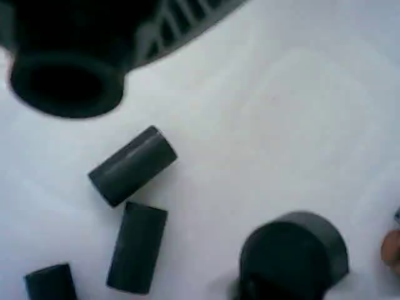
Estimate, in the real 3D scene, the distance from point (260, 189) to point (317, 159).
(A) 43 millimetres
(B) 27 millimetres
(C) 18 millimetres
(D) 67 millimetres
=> D
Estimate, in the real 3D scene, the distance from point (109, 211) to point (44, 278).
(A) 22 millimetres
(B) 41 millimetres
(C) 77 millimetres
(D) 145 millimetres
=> C
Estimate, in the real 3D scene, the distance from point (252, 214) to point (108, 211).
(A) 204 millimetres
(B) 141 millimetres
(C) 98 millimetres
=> B
